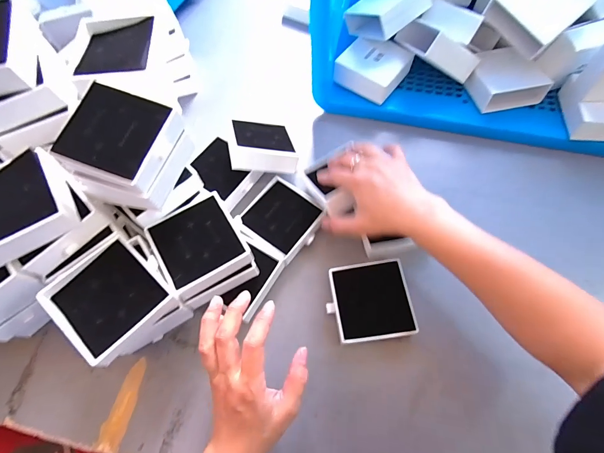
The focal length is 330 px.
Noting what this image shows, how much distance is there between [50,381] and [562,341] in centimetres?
55.0

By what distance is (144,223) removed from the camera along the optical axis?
385 mm

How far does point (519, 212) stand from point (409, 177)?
1.119ft

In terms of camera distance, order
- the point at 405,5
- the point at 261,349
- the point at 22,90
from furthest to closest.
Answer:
the point at 405,5
the point at 22,90
the point at 261,349

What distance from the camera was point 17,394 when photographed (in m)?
0.402

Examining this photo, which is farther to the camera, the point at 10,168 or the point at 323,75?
the point at 323,75

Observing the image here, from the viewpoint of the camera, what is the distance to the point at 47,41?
1.819 feet

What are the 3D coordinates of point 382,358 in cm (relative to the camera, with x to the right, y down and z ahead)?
(9.6, 15.8, 39.9)

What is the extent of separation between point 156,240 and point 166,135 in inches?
4.60

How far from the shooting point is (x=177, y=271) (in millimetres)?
351

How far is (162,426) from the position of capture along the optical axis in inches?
14.89

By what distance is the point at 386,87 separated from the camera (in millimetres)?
489

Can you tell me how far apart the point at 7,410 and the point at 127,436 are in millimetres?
154

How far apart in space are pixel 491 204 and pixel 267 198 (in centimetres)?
41.4

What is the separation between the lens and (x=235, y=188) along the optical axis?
46.7 cm

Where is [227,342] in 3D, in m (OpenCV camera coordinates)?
(-0.067, 0.104, 0.299)

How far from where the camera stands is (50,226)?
32.1cm

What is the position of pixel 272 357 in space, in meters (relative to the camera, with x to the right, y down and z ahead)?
(-0.037, 0.161, 0.408)

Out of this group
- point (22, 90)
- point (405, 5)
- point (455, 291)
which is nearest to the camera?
point (22, 90)

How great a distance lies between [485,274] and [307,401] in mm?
242

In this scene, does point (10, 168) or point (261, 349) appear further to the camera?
point (10, 168)

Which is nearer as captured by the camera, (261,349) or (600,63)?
(261,349)

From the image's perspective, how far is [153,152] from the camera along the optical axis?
309 millimetres
